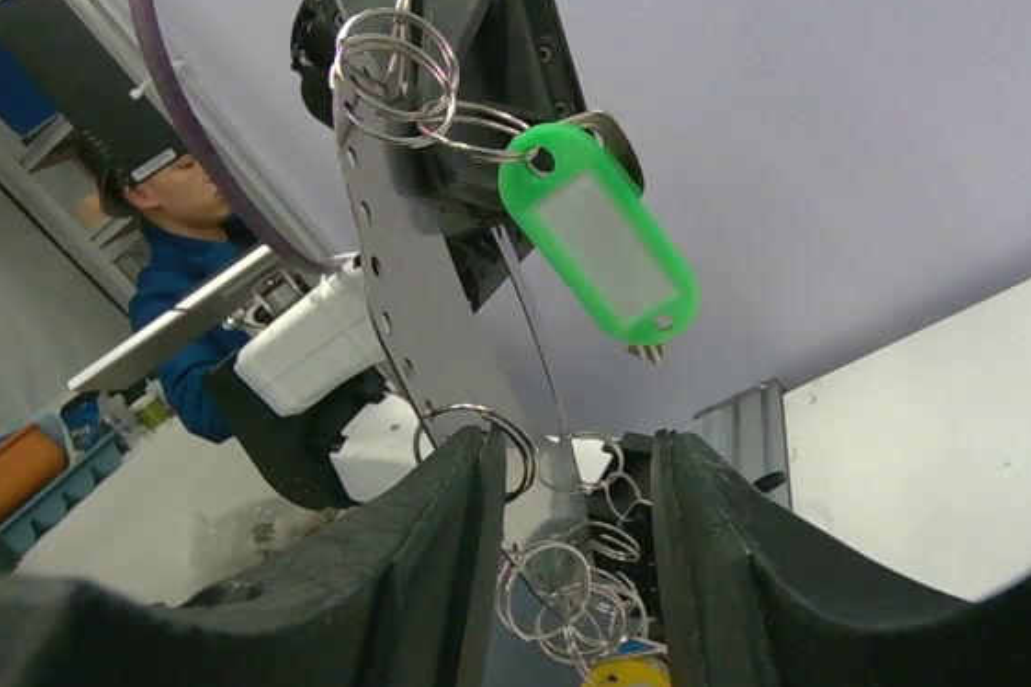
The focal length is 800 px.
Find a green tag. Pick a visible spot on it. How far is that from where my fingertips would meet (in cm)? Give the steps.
Where the fingertips would meet: pixel (577, 442), depth ~ 14.9 cm
Green tag: pixel (574, 197), depth ~ 14.6 cm
Forward = object depth - fingertip depth = 14.6 - 14.9 = -0.3 cm
Right of the fingertips ~ 0.0 cm
Down from the fingertips ~ -4.5 cm
Total distance = sqrt(forward**2 + right**2 + down**2) = sqrt((-0.3)**2 + 0.0**2 + (-4.5)**2) = 4.5 cm
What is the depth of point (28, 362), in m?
2.482
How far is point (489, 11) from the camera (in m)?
0.225
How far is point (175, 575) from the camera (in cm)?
233.1
